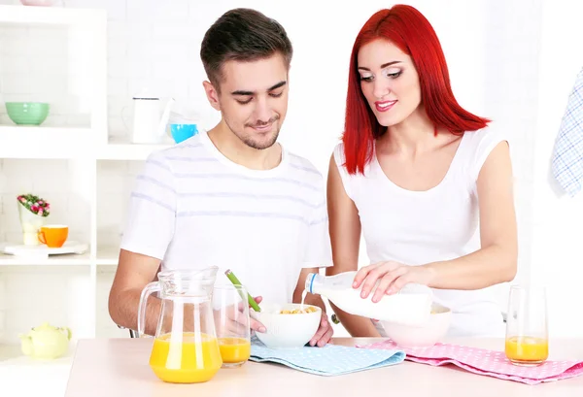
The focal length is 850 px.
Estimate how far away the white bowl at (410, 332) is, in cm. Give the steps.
Edge pixels: (386, 335), (451, 314)
Physical size ≈ 14.2 cm
Size in the image = √((451 - 386)² + (335 - 314)²) = 68 px
Depth = focal length · physical size / size in the image = 850 · 14.2 / 68 = 177.5 cm
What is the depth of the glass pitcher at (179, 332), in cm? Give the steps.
Edge pixels: (179, 270), (179, 383)
Physical size ≈ 19.2 cm
Size in the image = 383 - 270 = 113 px
Depth = focal length · physical size / size in the image = 850 · 19.2 / 113 = 144.4 cm
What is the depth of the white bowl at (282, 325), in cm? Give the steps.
Edge pixels: (250, 315), (322, 311)
Physical size ≈ 14.3 cm
Size in the image = √((322 - 250)² + (315 - 311)²) = 72 px
Depth = focal length · physical size / size in the image = 850 · 14.3 / 72 = 168.8 cm
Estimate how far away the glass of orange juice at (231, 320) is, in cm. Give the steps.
Edge pixels: (228, 284), (235, 365)
Physical size ≈ 15.0 cm
Size in the image = √((235 - 228)² + (365 - 284)²) = 81 px
Depth = focal length · physical size / size in the image = 850 · 15.0 / 81 = 157.4 cm
